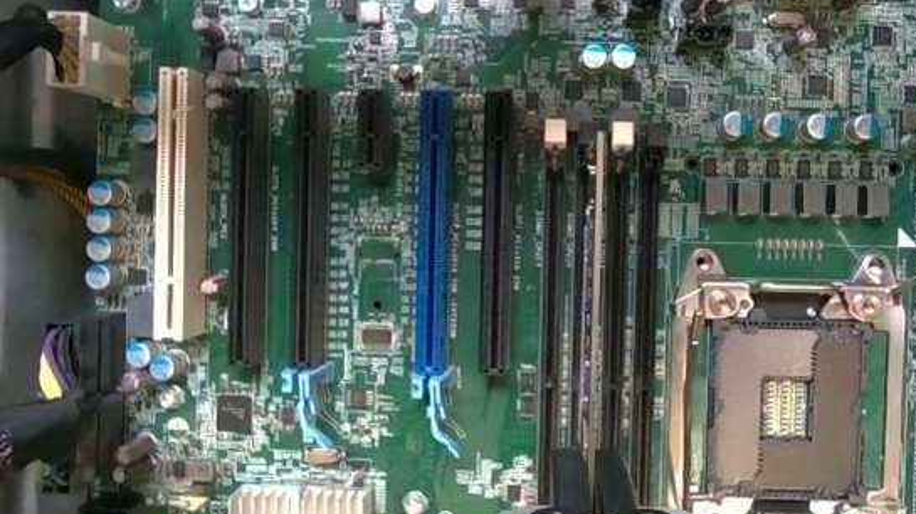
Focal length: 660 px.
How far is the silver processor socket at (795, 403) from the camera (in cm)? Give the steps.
Actual span: about 7.8 cm
Edges: (666, 400), (903, 407)
Span in the image = sqrt((903 - 666)^2 + (407 - 400)^2) = 237 px
Depth = focal length * actual span / span in the image = 660 * 7.8 / 237 = 21.7 cm
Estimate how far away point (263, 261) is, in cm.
21.7
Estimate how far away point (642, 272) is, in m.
0.215
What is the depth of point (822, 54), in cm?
21.6
